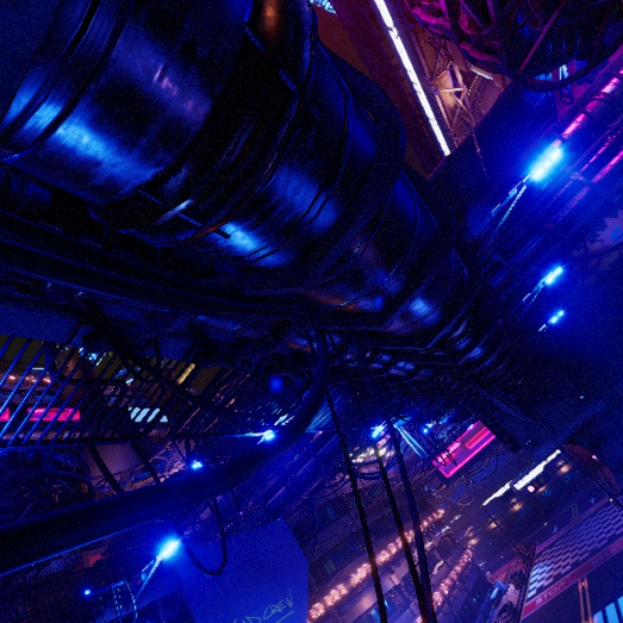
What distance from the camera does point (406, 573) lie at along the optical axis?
29.5 metres

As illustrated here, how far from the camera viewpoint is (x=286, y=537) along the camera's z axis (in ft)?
65.1

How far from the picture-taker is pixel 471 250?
5268mm

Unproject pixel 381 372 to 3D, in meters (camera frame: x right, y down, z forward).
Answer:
(1.46, 1.27, 7.68)

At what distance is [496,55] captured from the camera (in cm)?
1178

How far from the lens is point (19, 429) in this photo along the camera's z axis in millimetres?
5300

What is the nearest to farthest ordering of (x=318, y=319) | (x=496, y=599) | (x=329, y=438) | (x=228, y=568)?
(x=318, y=319) < (x=228, y=568) < (x=329, y=438) < (x=496, y=599)

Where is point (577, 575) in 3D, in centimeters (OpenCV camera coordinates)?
(2001, 1992, 2617)

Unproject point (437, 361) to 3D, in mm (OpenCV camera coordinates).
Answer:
(2424, 971, 7087)

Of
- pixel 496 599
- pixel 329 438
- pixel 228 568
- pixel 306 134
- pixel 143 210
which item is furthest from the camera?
pixel 496 599

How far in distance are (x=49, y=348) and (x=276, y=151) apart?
4.23 meters

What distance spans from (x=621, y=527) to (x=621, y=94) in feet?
103

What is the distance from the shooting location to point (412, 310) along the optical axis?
4663 millimetres

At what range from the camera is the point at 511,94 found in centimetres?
1655

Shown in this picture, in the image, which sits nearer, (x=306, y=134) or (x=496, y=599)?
(x=306, y=134)

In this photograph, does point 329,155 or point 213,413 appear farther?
point 213,413

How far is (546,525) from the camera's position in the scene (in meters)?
48.1

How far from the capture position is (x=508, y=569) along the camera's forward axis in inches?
1629

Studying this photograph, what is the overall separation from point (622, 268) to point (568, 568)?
1057 inches

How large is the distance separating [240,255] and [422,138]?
58345 mm

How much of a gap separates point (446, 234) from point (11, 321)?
14.6 feet

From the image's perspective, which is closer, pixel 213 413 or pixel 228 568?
pixel 213 413

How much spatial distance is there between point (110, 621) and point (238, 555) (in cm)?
587
